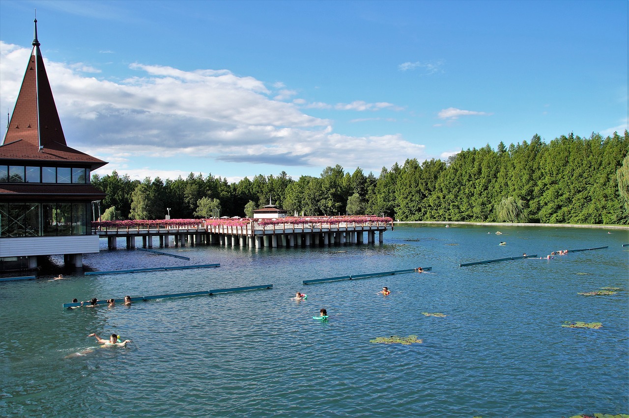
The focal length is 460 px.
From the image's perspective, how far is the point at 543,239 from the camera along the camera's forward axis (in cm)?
7200

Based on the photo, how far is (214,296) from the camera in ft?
96.9

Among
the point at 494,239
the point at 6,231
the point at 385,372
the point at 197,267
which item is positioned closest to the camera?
the point at 385,372

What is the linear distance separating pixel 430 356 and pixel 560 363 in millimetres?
4744

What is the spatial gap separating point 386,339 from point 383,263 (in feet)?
84.7

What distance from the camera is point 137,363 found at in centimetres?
1755

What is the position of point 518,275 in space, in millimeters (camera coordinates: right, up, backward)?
(16453, -5405, -37000)

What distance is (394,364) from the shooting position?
1722cm

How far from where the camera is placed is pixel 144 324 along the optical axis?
2281 centimetres

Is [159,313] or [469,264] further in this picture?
[469,264]

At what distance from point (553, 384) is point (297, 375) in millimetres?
8733

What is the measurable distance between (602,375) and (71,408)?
58.1 ft

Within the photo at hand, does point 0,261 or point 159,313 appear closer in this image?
point 159,313

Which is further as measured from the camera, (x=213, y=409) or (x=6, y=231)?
(x=6, y=231)

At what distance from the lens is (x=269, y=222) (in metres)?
61.8

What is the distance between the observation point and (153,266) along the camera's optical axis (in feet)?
143

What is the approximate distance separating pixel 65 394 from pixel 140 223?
54.0 metres

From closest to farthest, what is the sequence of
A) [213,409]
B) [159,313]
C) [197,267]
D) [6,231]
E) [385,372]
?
[213,409] < [385,372] < [159,313] < [6,231] < [197,267]

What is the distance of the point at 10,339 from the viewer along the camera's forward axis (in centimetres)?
2034

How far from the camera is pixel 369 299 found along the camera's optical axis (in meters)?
28.1

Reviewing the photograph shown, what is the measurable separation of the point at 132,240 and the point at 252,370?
56671mm

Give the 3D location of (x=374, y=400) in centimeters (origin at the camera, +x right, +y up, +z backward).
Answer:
(187, -600, -1435)

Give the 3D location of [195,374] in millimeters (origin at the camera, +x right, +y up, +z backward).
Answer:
(-4248, -5919, -16438)
